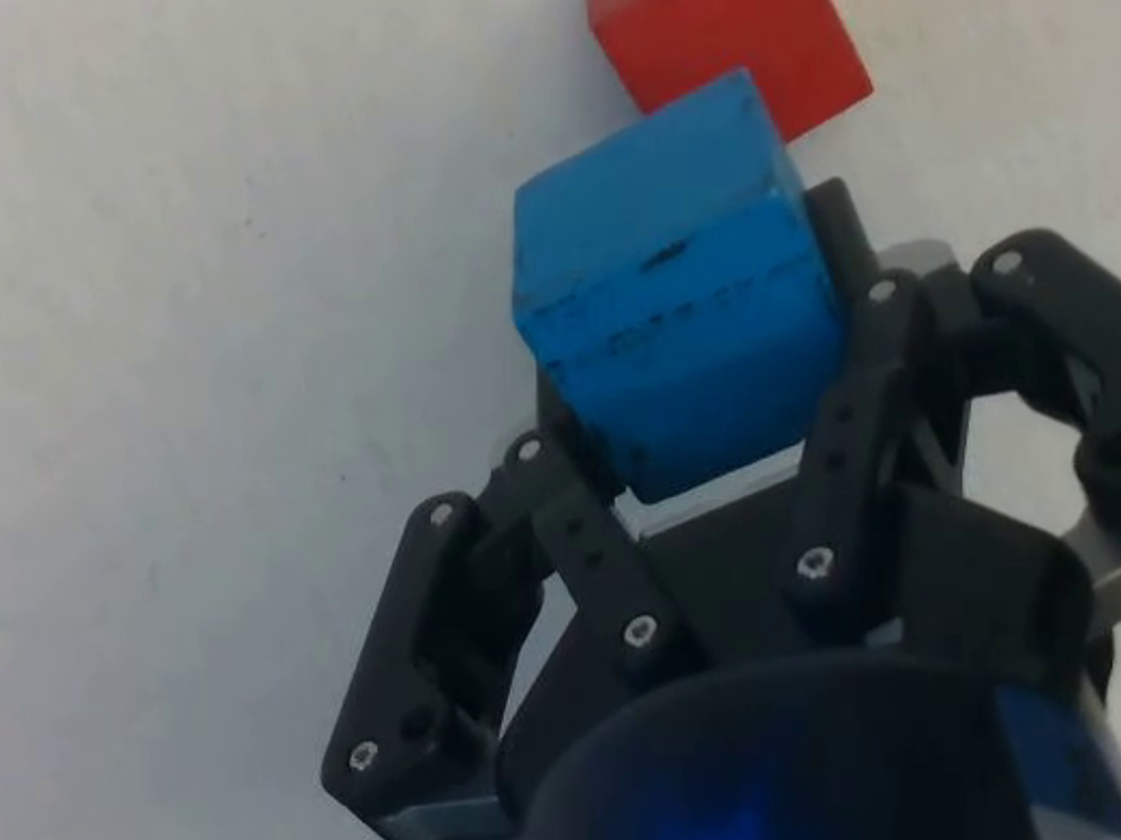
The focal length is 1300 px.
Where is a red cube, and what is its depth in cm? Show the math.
Location: (727, 28)
Edges: (599, 45), (854, 45)
Apparent span = 854 − 599 = 255 px
Actual span ≈ 5.8 cm
Distance from the camera = focal length × actual span / apparent span = 1300 × 5.8 / 255 = 29.6 cm
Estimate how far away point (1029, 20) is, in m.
0.346
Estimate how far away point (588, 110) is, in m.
0.358
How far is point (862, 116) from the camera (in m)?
0.361
